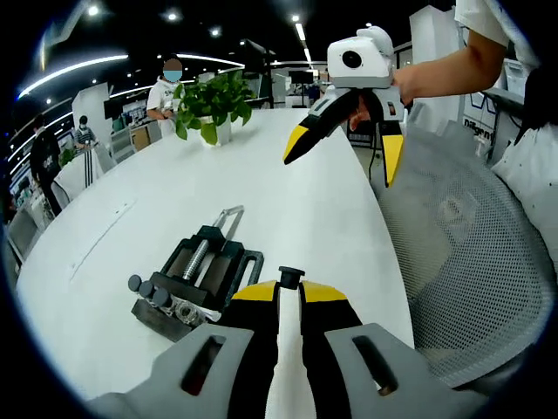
The spot at (313, 298) and the spot at (405, 197): which one is nearer to the camera? spot at (313, 298)
What is the distance between the camera and the spot at (193, 214) in cm? Number only. 32.5
Work out how far the spot at (214, 175) is from the camera's viewpoint. (Unit: cm) Number only. 46.3
Is it the spot at (268, 154) or the spot at (132, 164) that's farther from the camera? spot at (132, 164)
distance camera the spot at (212, 91)
(Unit: cm) Number only. 55.7
need distance the spot at (212, 91) to the spot at (268, 154)
(Unit: cm) Number only. 34.1
